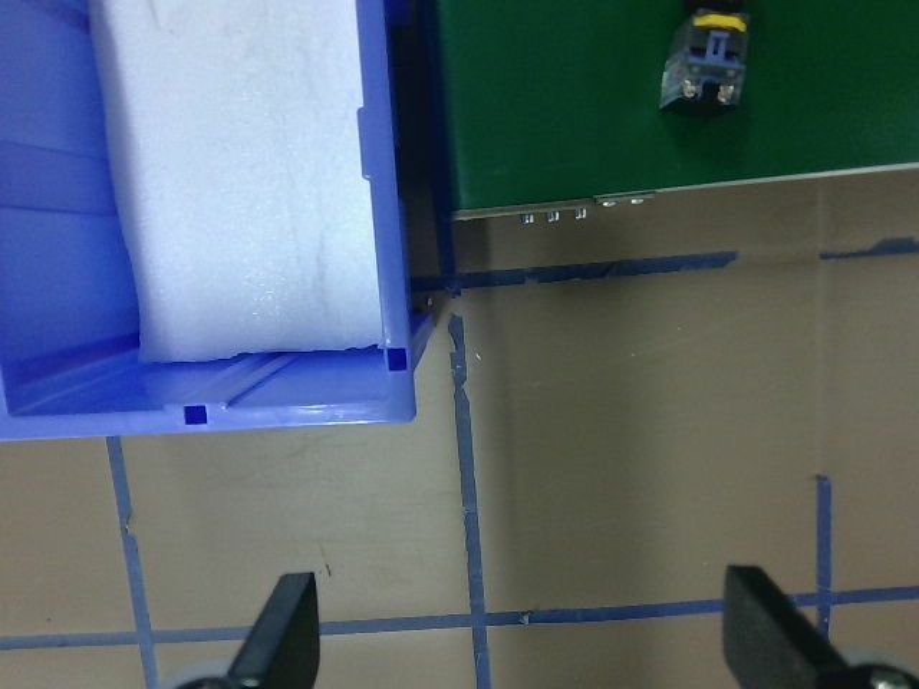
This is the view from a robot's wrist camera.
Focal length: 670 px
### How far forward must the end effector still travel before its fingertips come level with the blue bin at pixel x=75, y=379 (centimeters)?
19.8 cm

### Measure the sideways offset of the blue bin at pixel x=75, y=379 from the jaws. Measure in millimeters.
222 mm to the left

